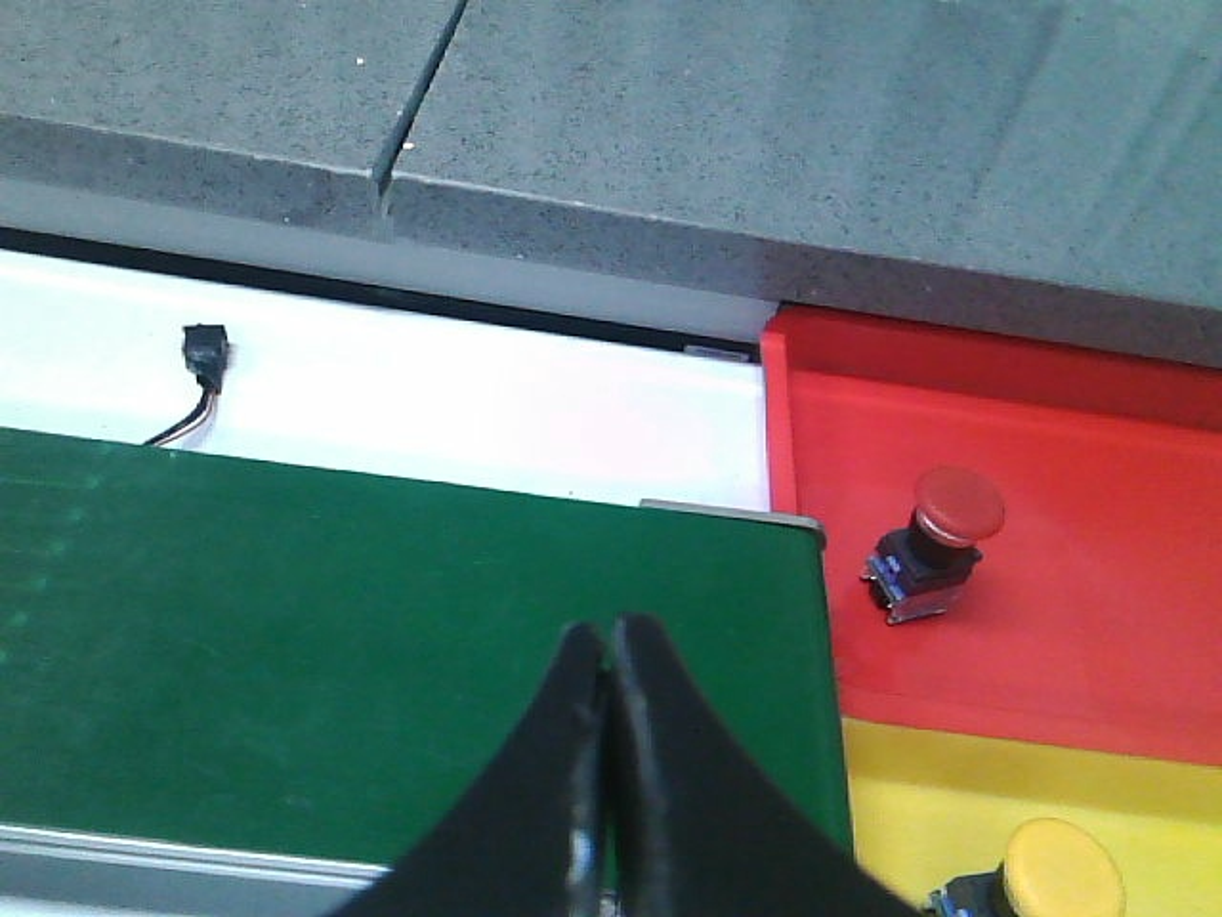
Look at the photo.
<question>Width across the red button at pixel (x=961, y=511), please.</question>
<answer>1.4 in</answer>
